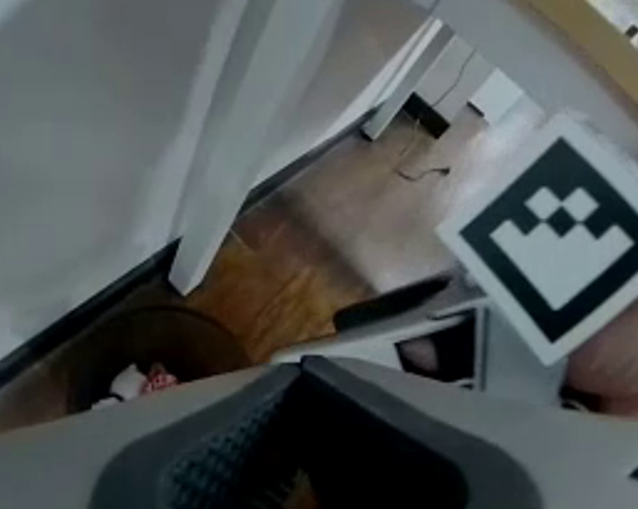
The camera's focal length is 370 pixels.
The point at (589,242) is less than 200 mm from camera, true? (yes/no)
Yes
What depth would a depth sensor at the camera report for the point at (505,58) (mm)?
The point at (505,58) sits about 210 mm away.
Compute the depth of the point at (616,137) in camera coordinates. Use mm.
The camera is 195 mm from the point at (616,137).
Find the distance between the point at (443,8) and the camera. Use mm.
Depth: 213 mm.
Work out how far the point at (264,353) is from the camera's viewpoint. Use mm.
Maybe 792 mm.
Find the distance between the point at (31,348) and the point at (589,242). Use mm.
Around 690 mm, point to point.
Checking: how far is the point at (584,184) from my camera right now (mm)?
Approximately 111 mm.
